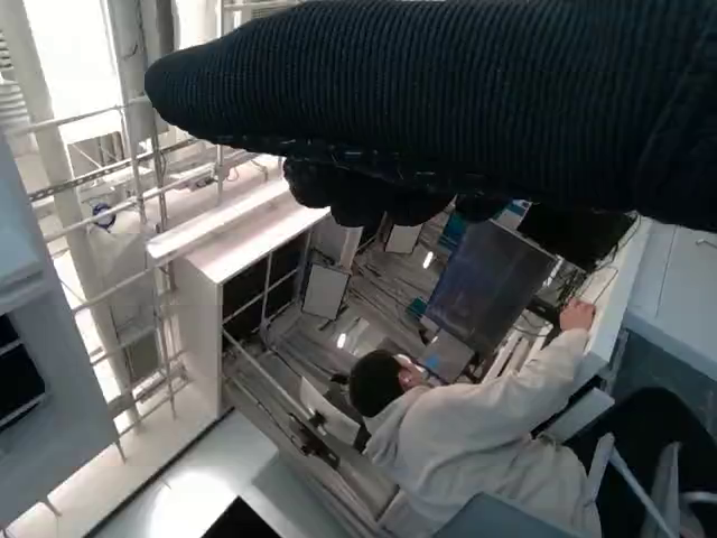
Measure the spot at pixel <388, 18> to the spot at pixel <380, 455>, straight line. Answer in millimetres. Roughly is fine.

1203 millimetres

Estimate the distance between the camera and the spot at pixel <313, 28>. Answer in millimetres. Roughly is fine.

The camera is 70 millimetres from the spot at pixel <313, 28>.

What distance separates the spot at pixel <542, 121> from the camera? Answer in millimetres. Roughly is fine.

The spot at pixel <542, 121> sits about 58 millimetres away.

Distance of the spot at pixel <459, 70> from the lens? Answer in millimetres. Roughly is fine.

That's 61 millimetres.

Q: distance between the spot at pixel <313, 28> and the spot at pixel <542, 121>? Answer in millimetres. Roughly is fine.

My estimate is 38 millimetres.

Say the depth of the spot at pixel <388, 18>. Answer in millimetres. Roughly is fine.

65 millimetres or so.

